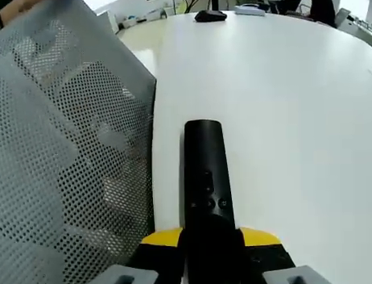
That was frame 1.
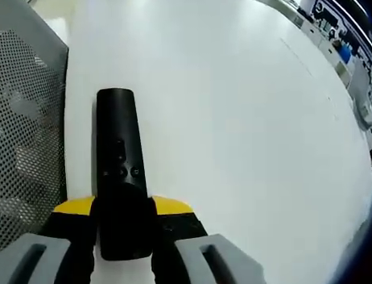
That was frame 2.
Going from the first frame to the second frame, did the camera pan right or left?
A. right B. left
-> A
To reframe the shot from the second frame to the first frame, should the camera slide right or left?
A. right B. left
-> B
